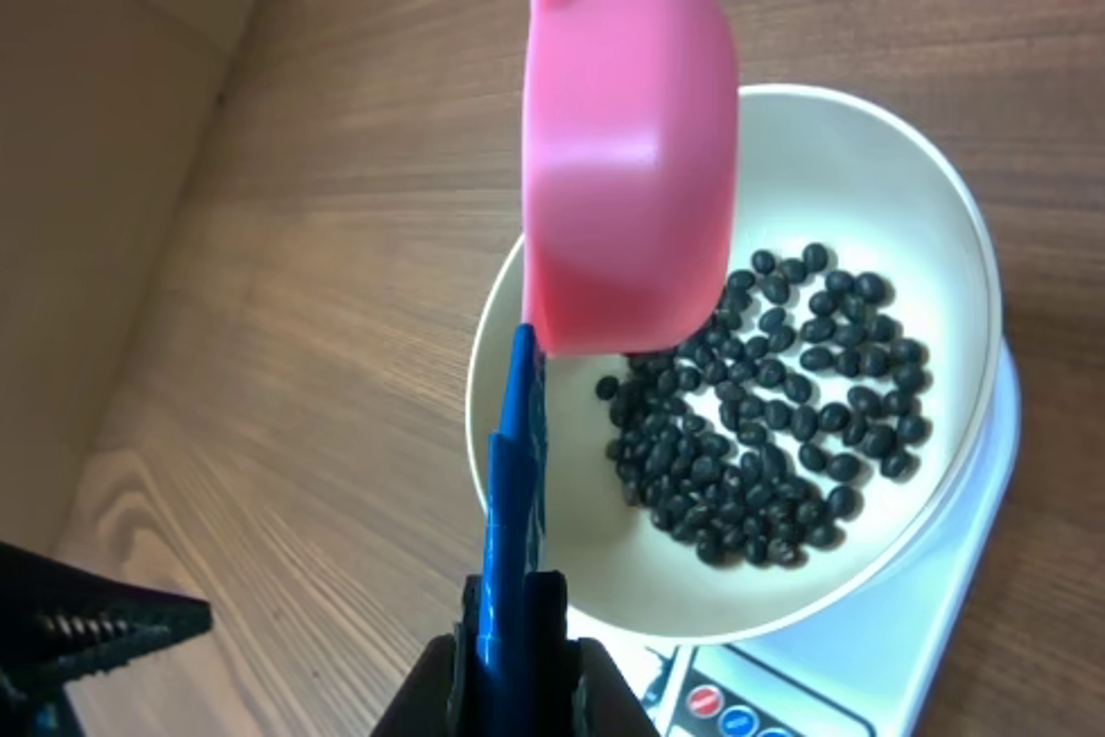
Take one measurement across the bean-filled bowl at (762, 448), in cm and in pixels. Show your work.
Real size ≈ 15.1 cm
Edges: (607, 625), (941, 155)
Size in pixels = √((941 - 607)² + (625 - 155)²) = 577 px
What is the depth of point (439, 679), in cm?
7.9
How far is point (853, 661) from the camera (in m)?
0.24
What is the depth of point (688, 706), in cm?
27.4
